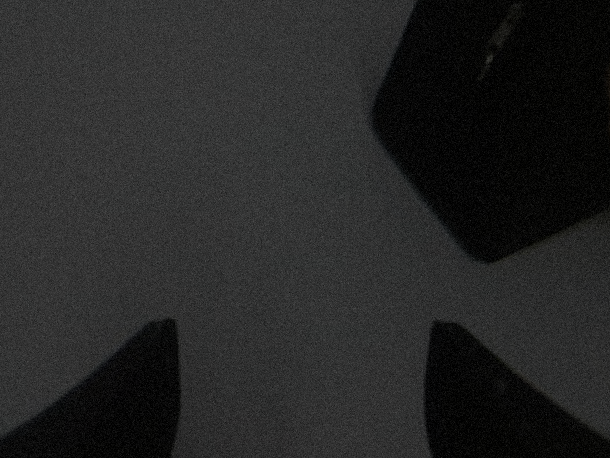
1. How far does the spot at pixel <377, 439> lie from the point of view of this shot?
About 0.323 m
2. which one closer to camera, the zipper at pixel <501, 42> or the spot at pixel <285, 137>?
The zipper at pixel <501, 42>
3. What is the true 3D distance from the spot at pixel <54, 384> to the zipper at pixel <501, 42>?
About 0.309 m
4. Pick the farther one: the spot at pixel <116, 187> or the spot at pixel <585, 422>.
The spot at pixel <116, 187>
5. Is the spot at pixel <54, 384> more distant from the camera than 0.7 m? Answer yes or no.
No
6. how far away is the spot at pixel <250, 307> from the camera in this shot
About 0.365 m
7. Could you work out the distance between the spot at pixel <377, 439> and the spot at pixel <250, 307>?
About 0.108 m
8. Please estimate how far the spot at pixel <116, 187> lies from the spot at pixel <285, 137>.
About 0.133 m
